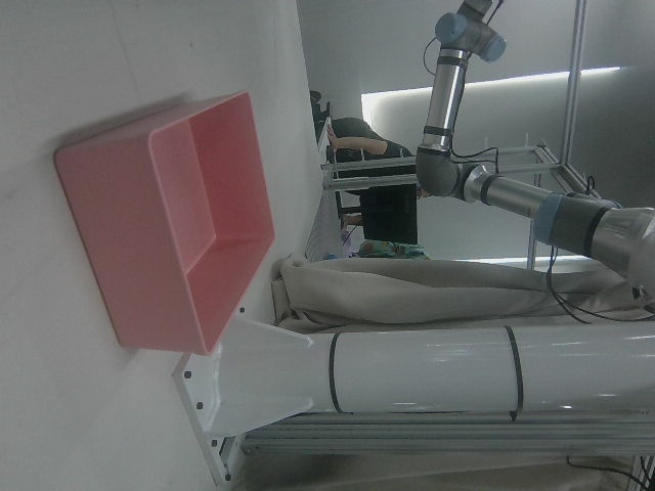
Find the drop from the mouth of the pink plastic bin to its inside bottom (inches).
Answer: about 3.9 in
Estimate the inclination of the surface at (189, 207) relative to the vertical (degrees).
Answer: about 89°
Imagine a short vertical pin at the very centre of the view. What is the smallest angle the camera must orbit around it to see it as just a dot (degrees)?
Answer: about 81°
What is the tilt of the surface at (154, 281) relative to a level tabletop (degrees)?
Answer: about 86°
